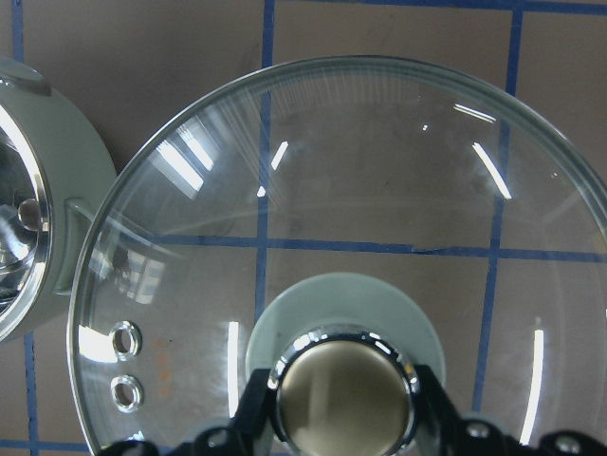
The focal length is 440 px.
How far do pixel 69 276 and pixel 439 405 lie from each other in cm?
30.9

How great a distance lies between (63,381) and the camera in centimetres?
46.9

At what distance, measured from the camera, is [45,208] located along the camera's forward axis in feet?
1.016

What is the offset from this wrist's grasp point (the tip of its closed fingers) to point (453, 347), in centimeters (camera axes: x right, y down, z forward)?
(14.1, 6.8, 30.0)

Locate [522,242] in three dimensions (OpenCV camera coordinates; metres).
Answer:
(0.215, 0.018, 0.442)

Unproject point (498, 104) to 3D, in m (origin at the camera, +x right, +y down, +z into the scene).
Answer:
(0.078, -0.049, 0.180)

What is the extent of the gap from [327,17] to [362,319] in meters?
0.352

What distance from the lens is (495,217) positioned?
432mm

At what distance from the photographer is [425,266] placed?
17.65 inches

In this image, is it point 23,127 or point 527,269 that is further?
point 527,269

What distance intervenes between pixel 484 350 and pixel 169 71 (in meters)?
0.426

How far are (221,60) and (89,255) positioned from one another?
0.284 m

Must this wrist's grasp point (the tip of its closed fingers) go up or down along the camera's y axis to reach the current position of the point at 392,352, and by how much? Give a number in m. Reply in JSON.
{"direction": "up", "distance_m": 0.022}

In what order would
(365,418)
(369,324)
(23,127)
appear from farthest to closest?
(23,127), (369,324), (365,418)

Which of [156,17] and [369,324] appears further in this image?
[156,17]

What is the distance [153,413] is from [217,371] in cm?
4.1

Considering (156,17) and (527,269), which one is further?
(527,269)

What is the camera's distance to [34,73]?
37.1cm

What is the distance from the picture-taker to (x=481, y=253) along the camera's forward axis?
1.463 feet

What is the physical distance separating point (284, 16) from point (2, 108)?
0.250 m

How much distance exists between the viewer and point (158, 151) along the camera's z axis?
0.646 ft

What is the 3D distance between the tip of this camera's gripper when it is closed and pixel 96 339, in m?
0.118

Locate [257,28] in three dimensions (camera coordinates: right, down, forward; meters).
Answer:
(-0.049, -0.187, 0.418)

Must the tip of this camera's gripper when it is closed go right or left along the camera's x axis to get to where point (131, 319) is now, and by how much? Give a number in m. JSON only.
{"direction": "left", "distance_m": 0.098}

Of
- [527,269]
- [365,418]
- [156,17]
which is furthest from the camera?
[527,269]

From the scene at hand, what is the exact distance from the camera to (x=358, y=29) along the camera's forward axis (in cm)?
41.8

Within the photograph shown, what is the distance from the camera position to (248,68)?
42.3 centimetres
